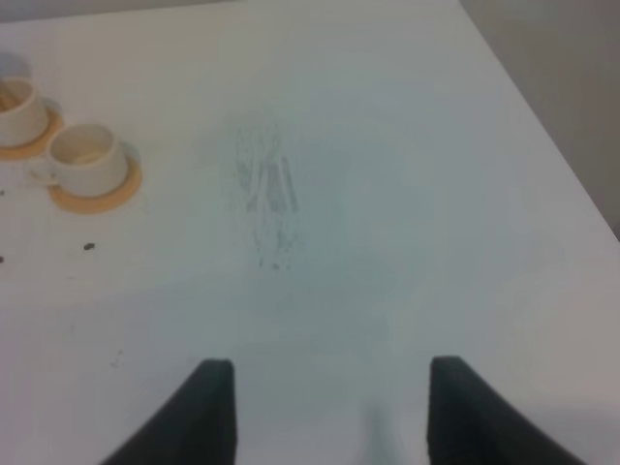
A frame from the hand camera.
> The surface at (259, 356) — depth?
39.3 centimetres
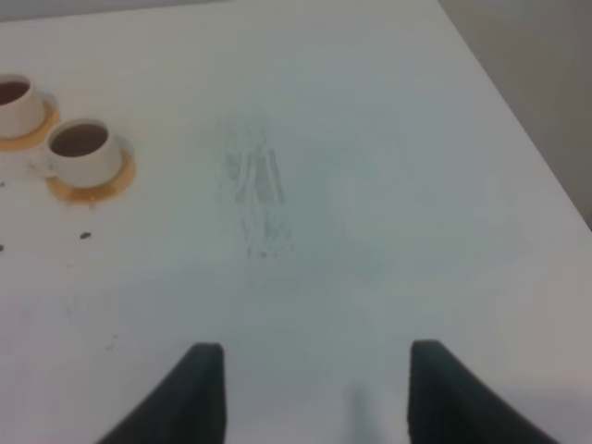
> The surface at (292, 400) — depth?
36.6 centimetres
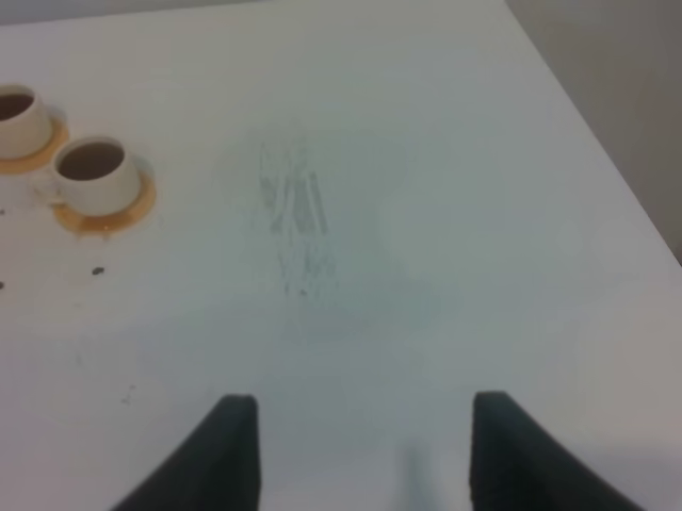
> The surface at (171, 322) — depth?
42.7 centimetres
